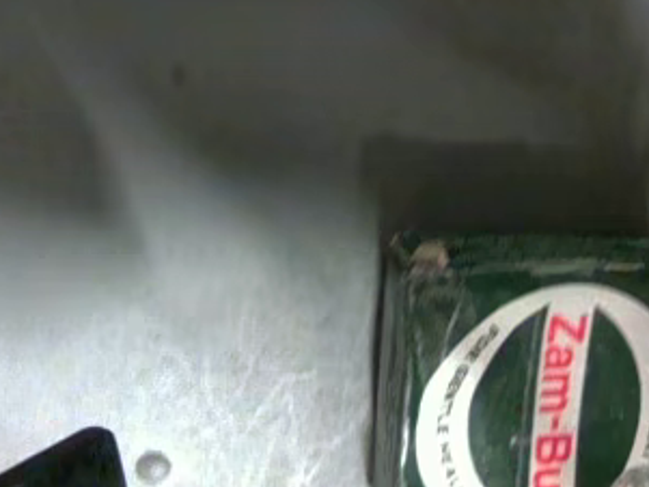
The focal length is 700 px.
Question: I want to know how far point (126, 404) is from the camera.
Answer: 14.7 cm.

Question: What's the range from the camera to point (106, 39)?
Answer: 13.1 cm.

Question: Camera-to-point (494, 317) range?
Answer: 12.5 cm.

